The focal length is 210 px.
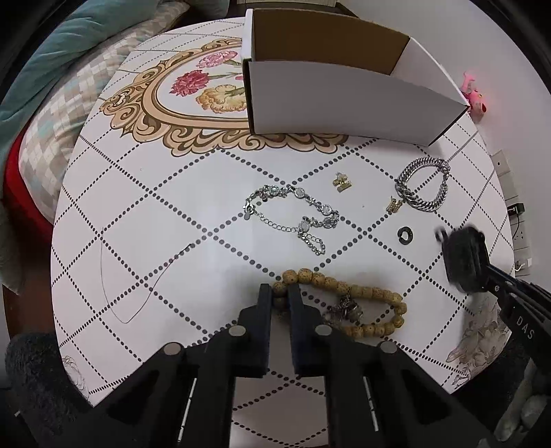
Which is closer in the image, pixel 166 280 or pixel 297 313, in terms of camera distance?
pixel 297 313

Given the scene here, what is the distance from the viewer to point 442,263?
13.9 cm

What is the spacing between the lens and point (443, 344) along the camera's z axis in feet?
0.41

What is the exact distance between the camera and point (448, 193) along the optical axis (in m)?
0.15

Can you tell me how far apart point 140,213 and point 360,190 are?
0.17 metres

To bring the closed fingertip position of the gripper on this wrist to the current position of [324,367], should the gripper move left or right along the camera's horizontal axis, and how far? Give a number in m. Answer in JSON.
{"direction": "right", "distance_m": 0.016}

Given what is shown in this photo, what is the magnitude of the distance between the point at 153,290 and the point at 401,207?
0.644 feet

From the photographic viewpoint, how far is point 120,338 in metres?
0.12

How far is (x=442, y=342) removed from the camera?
0.12 metres

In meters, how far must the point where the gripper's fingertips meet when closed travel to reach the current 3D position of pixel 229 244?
0.04

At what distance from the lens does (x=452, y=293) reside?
0.13 metres

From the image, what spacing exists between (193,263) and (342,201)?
0.365 ft

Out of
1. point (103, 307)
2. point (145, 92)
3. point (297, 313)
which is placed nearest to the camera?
point (297, 313)

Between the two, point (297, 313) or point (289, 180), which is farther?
point (289, 180)

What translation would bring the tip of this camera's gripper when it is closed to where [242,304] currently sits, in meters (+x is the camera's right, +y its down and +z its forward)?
(-0.022, 0.009, -0.002)

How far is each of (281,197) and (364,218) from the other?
6.1 centimetres

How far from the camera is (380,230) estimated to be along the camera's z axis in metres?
0.14

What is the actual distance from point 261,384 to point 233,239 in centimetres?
10.1

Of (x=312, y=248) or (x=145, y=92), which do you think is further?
(x=145, y=92)

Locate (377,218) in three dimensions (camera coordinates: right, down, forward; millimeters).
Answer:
(74, -12, 144)

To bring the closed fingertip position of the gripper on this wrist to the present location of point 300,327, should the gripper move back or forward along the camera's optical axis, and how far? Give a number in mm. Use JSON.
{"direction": "back", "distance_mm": 53}

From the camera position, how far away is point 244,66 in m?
0.09

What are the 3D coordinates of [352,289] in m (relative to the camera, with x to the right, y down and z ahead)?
(0.049, 0.036, 0.129)

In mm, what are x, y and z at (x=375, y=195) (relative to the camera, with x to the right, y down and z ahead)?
(75, -30, 148)

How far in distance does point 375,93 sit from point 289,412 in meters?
0.23

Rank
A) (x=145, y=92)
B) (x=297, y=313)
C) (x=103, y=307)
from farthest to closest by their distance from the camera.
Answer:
(x=145, y=92)
(x=103, y=307)
(x=297, y=313)

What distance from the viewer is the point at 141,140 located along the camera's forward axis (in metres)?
0.15
